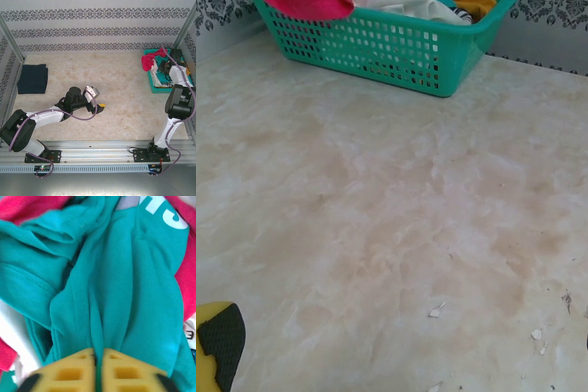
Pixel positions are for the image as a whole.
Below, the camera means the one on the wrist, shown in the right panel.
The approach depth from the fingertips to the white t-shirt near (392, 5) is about 38.3 cm.
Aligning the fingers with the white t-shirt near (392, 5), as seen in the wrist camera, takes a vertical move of 9.4 cm up.
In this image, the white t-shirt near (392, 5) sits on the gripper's left.
